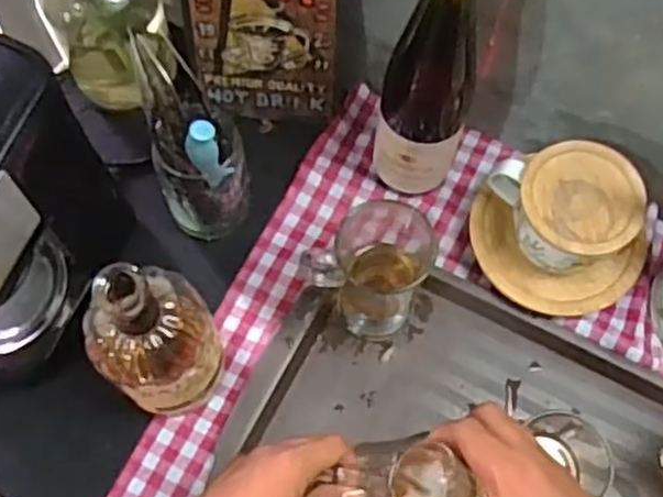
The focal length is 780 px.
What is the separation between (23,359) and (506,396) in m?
0.430

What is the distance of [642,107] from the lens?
2.062 feet

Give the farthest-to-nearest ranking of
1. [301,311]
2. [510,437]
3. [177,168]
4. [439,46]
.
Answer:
[301,311], [177,168], [439,46], [510,437]

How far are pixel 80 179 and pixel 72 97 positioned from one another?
0.514ft

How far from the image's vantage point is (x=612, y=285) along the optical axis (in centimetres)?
67.4

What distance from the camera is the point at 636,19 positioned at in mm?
555

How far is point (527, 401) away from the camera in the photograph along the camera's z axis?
67.4cm

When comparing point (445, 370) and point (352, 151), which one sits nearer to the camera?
point (445, 370)

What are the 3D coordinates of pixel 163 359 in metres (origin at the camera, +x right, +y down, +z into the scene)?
(-0.119, 0.078, 0.552)

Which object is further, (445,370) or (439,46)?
(445,370)

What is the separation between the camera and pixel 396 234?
2.281 ft

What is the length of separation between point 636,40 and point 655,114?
8.2 centimetres

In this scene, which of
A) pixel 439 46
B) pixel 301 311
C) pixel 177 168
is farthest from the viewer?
pixel 301 311

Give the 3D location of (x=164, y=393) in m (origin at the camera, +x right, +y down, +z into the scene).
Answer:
(-0.124, 0.107, 0.578)

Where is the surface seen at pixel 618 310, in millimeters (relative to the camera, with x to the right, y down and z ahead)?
(255, 55, 695)

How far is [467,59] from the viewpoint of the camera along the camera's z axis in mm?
575

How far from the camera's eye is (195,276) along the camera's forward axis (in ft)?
2.348

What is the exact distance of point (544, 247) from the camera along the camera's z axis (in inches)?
25.17

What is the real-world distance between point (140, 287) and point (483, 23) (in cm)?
34.2

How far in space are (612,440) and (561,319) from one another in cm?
11.1

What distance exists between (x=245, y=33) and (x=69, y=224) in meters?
0.224

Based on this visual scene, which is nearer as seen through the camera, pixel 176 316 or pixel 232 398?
pixel 176 316

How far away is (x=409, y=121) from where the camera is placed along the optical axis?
2.118 ft
